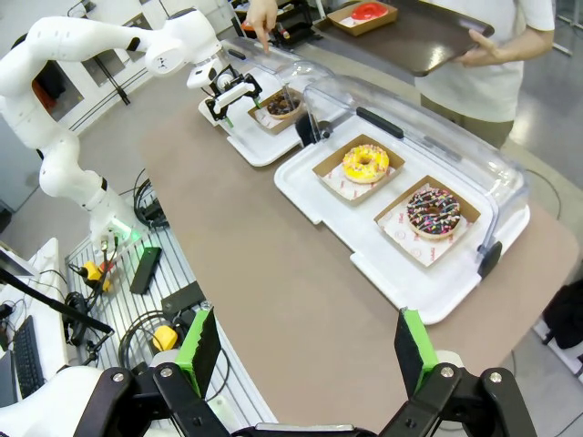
Query: Estimate depth: pixel (105, 106).
(A) 5.4 ft (B) 11.8 ft
Result: (B)
Query: Answer this for the image: pixel (35, 168) closer to the camera than pixel (316, 230)?
(A) Yes (B) No
Result: (B)
Query: Distance of pixel (572, 190) from the lens?
(A) 2.0 ft (B) 4.3 ft (C) 9.3 ft (D) 0.9 ft
Result: (B)
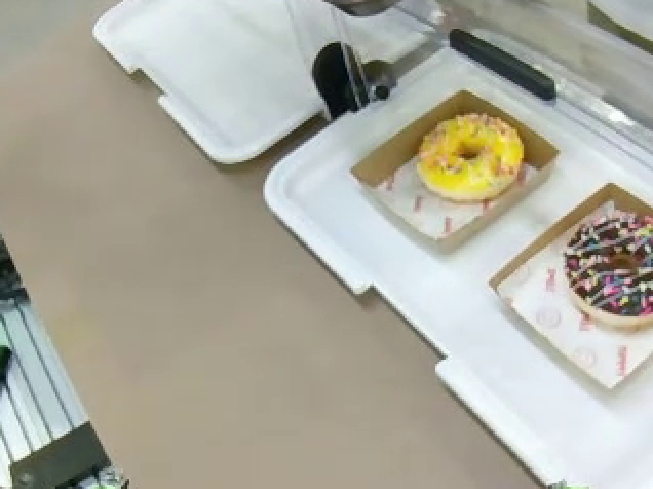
Query: Estimate depth: pixel (623, 485).
(A) 1.5 ft (B) 0.4 ft (C) 0.8 ft (D) 0.2 ft
Result: (A)
Query: Answer this for the image: pixel (161, 183) closer to the camera than pixel (575, 173)?
(A) Yes (B) No
Result: (B)
Query: Distance of pixel (473, 91) from the lens?
(A) 2.3 ft (B) 1.4 ft
Result: (A)
